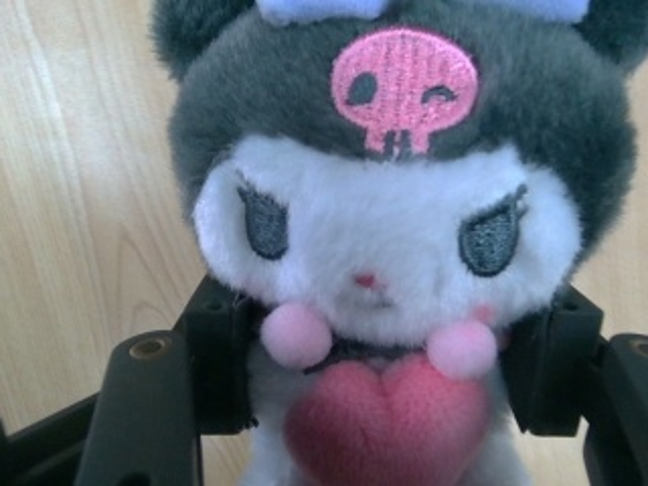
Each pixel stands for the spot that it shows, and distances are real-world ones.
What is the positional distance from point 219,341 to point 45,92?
15.2cm

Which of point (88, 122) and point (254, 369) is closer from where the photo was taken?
point (254, 369)

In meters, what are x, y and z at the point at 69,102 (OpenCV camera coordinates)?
(-0.098, -0.055, 0.171)

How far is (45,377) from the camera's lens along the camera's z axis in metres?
0.185

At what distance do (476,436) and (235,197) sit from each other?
54mm

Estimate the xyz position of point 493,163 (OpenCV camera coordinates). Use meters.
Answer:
(0.025, -0.012, 0.064)

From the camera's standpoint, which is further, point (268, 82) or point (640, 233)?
point (640, 233)

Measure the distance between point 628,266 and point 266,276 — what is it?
0.166m

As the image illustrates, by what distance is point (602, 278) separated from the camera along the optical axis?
0.175m

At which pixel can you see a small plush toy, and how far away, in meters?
(389,233), 0.066 meters

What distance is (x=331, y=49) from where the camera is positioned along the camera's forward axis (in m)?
0.062

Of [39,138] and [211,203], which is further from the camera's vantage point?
[39,138]

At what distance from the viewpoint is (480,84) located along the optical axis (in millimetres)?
61

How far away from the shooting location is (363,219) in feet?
0.218

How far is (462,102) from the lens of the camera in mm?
61

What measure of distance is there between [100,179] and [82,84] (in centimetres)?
3.7

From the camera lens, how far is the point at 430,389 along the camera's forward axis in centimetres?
7.0

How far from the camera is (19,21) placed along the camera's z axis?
0.552ft
